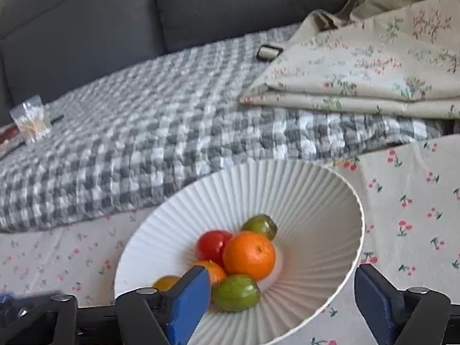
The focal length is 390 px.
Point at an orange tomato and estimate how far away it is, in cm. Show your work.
Pixel: (249, 253)
Edges: (224, 248), (275, 261)
Size in pixels = √((275 − 224)² + (261 − 248)²) = 53 px
Actual size ≈ 4.1 cm
Depth = focal length × actual size ÷ size in pixels = 390 × 4.1 ÷ 53 = 30.2 cm
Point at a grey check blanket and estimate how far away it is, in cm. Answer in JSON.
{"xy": [159, 123], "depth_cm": 50.7}
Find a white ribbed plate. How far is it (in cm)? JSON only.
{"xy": [315, 208], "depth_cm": 33.3}
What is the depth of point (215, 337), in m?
0.250
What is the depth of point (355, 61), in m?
0.487
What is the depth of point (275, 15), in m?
0.800
